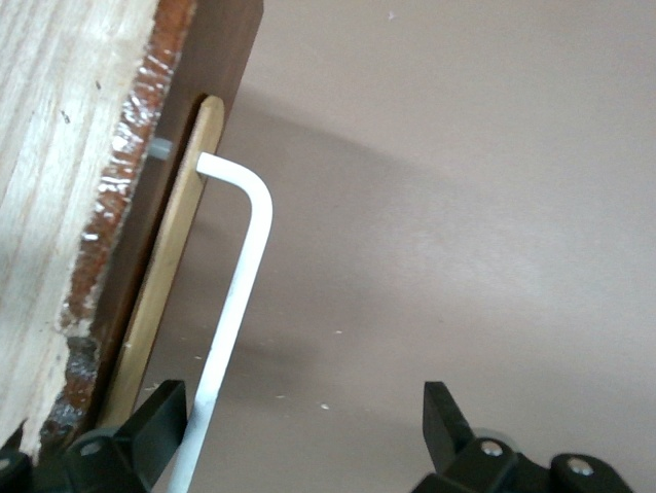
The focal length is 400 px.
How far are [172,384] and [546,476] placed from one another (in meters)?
0.12

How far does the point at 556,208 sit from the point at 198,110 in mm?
281

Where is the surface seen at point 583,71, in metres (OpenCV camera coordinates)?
(0.202, -0.138, 0.312)

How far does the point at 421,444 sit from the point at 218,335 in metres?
0.22

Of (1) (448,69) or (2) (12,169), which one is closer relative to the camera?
(2) (12,169)

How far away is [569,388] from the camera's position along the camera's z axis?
0.30 m

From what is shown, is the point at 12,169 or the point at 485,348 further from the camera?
the point at 485,348

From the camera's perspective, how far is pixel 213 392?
0.14 metres

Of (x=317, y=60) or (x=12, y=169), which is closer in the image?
(x=12, y=169)

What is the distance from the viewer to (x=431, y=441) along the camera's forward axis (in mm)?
138

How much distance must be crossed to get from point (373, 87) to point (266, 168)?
100 mm

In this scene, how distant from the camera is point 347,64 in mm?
296

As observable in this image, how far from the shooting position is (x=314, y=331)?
286 millimetres

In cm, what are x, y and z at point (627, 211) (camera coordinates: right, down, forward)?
(23.7, -2.8, 31.1)

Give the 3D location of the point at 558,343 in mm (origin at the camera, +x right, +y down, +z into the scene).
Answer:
(177, 74, 301)

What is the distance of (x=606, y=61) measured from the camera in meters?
0.31

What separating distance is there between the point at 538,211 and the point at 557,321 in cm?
8.6

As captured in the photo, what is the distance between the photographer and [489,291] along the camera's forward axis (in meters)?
0.30

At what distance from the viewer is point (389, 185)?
295 millimetres

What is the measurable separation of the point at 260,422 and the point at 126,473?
0.21m

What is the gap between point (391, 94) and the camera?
0.978 feet
